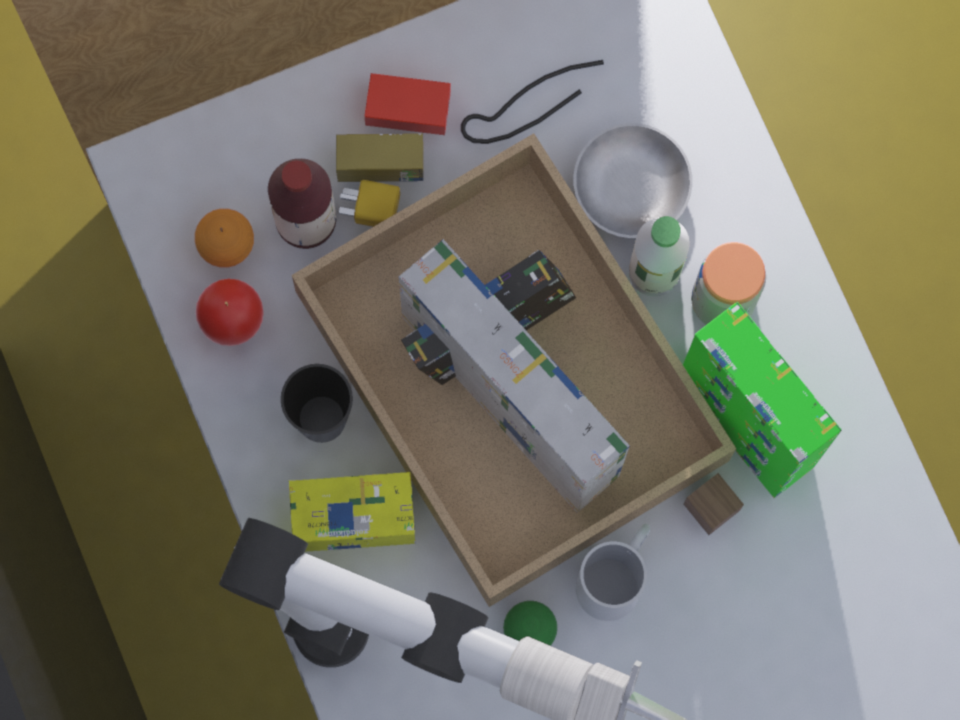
Tell me how far it is between the box @ (379, 157) and point (120, 245).
[a] 2.7 ft
[b] 5.8 ft
Answer: a
More than 20 ft between the camera and the box @ (379, 157)?
[a] Yes
[b] No
Answer: b
Now find how far the bottle @ (302, 203) is from point (483, 167).
[a] 1.4 ft
[b] 2.9 ft
[c] 6.1 ft
[d] 0.7 ft
Answer: d
Say how far point (620, 202) is from the jar @ (728, 281).
[a] 1.1 ft
[b] 0.6 ft
[c] 1.8 ft
[d] 2.9 ft
Answer: b
distance point (126, 620) and point (444, 87)
[a] 3.1 ft
[b] 0.7 ft
[c] 1.5 ft
[d] 0.3 ft
Answer: a
Which one's nearer, point (126, 620) or point (620, 202)?
[a] point (620, 202)
[b] point (126, 620)
Answer: a
